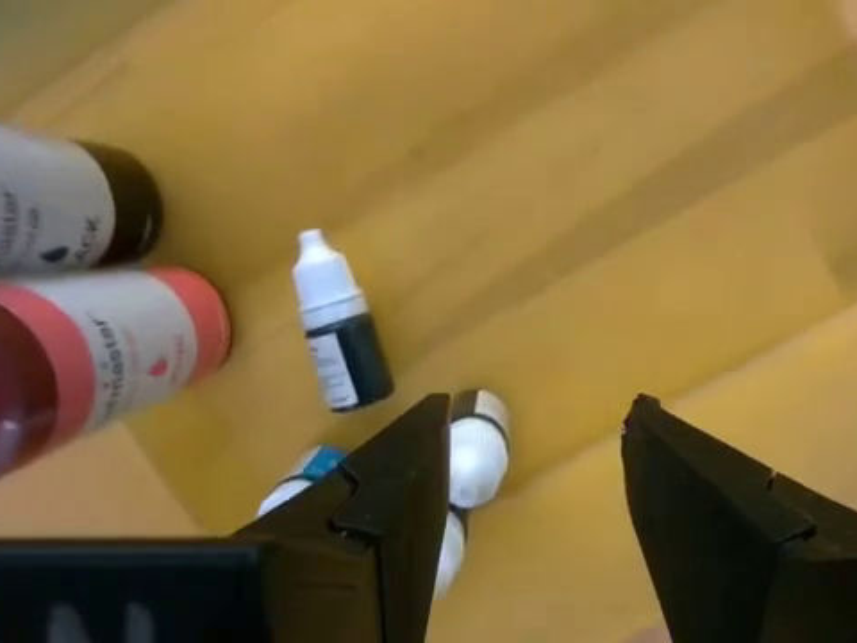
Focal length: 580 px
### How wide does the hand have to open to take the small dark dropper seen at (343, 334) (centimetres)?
Around 1.9 cm.

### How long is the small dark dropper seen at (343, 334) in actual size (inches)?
Around 2.0 in.

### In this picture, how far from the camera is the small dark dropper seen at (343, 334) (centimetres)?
Around 15.9 cm.

